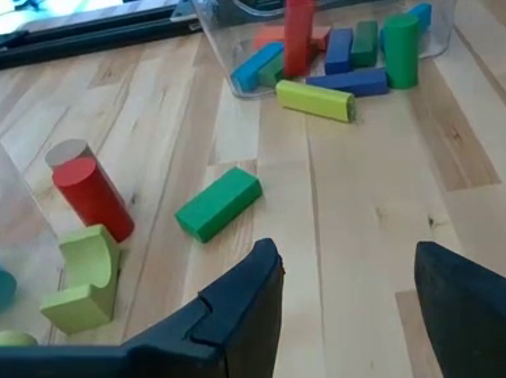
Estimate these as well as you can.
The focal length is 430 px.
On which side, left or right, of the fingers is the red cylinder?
left
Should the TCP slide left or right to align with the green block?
left
